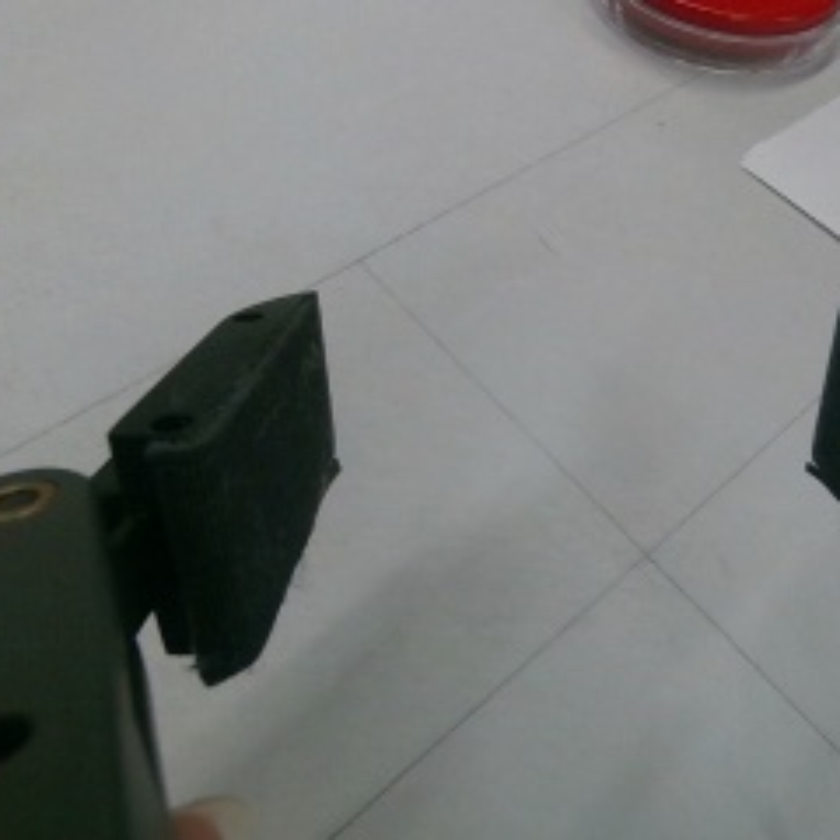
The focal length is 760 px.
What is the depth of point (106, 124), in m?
0.18
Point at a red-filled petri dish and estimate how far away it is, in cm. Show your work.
Location: (719, 33)
Endpoints: (635, 36), (834, 36)
Apparent span = 834 - 635 = 199 px
True span ≈ 6.0 cm
Distance from the camera = focal length × true span / apparent span = 760 × 6.0 / 199 = 22.9 cm
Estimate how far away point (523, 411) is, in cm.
15.4
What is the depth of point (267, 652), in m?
0.12
